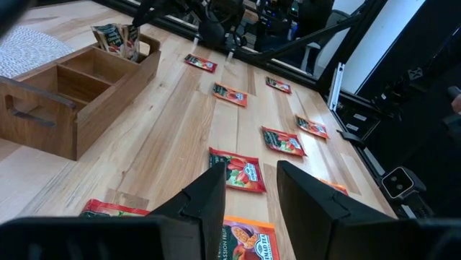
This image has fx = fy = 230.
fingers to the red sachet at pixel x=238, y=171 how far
19.9 centimetres in a straight line.
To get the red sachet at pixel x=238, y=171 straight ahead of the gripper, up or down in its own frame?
It's down.
